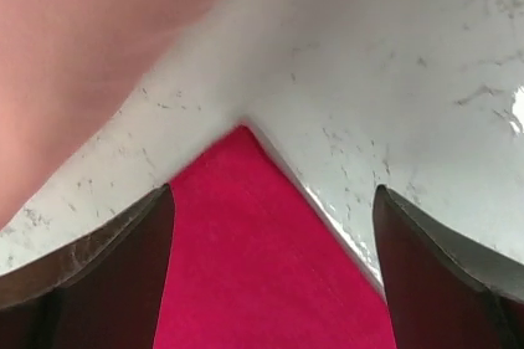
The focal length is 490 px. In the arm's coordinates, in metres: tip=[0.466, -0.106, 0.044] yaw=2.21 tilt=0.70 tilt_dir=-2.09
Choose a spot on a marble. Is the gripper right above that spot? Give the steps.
Marble: at (463, 45)
Going straight down, the gripper lands at: (297, 173)
Offset right in the image ≈ 0.053 m
Offset up in the image ≈ 0.046 m
Image right, in the arm's axes = (cos(yaw), sin(yaw)) = (cos(2.21), sin(2.21)) = (-0.597, 0.803)
Image up, in the arm's axes = (-sin(yaw), cos(yaw)) = (-0.803, -0.597)
Move = offset right × image right + offset up × image up = 0.053 × (-0.597, 0.803) + 0.046 × (-0.803, -0.597) = (-0.069, 0.015) m
Goal = tip + move = (0.466, -0.106) + (-0.069, 0.015) = (0.397, -0.091) m
Length of the move = √((-0.069)² + 0.015²) = 0.071 m
Lined up (within 0.02 m)? 0.071 ≥ 0.02, so no
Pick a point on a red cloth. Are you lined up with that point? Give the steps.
Red cloth: at (276, 340)
Going straight down, the gripper lands at: (297, 173)
Offset right in the image ≈ -0.009 m
Offset up in the image ≈ -0.074 m
Image right, in the arm's axes = (cos(yaw), sin(yaw)) = (cos(2.21), sin(2.21)) = (-0.597, 0.803)
Image up, in the arm's axes = (-sin(yaw), cos(yaw)) = (-0.803, -0.597)
Move = offset right × image right + offset up × image up = -0.009 × (-0.597, 0.803) + (-0.074) × (-0.803, -0.597) = (0.065, 0.037) m
Goal = tip + move = (0.466, -0.106) + (0.065, 0.037) = (0.531, -0.069) m
Length of the move = √(0.065² + 0.037²) = 0.075 m
Lined up (within 0.02 m)? 0.075 ≥ 0.02, so no
